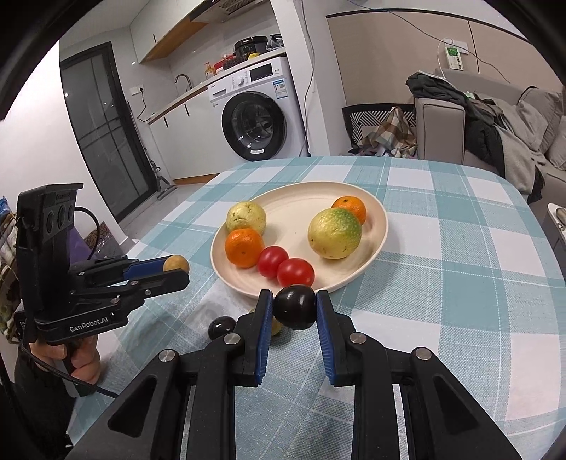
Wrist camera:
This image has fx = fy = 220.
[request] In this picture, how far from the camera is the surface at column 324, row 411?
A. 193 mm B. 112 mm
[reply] B
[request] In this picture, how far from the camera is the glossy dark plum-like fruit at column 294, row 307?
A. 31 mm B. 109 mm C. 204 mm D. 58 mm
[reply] B
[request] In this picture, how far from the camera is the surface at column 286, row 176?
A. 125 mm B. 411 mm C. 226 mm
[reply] B
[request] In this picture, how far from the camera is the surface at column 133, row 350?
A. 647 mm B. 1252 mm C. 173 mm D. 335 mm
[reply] C
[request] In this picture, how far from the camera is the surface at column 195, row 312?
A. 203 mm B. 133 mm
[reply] A
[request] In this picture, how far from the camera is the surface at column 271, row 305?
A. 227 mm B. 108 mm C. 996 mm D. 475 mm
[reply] B
